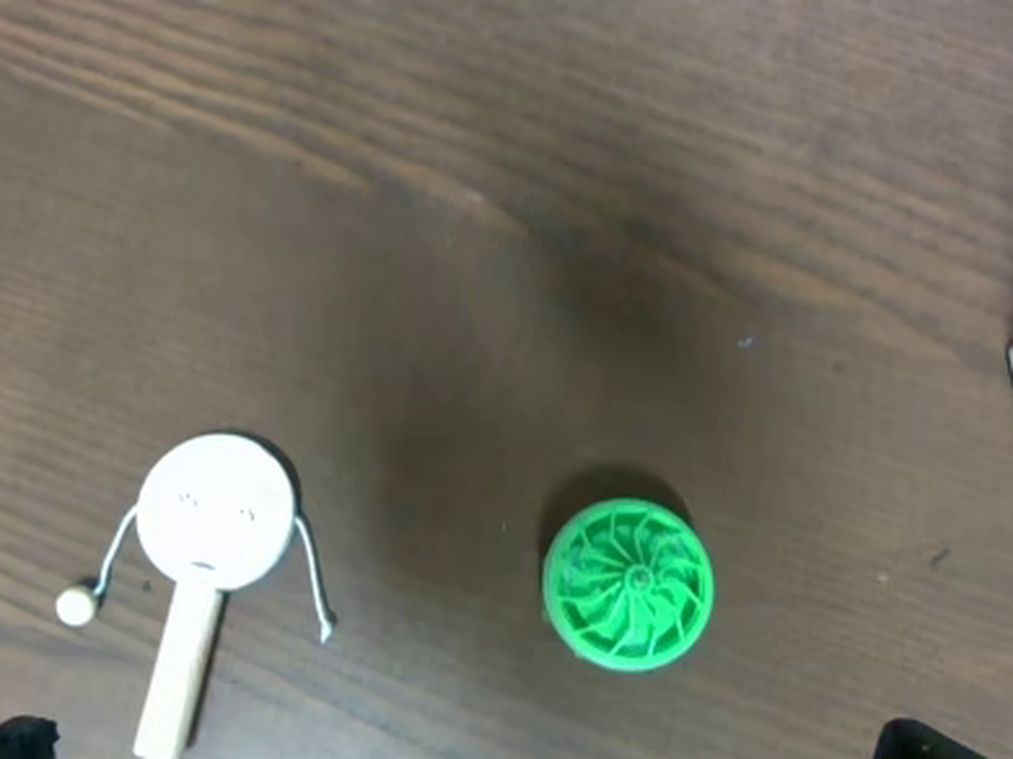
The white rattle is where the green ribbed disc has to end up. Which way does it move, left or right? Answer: left
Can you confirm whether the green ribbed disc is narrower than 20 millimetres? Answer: no
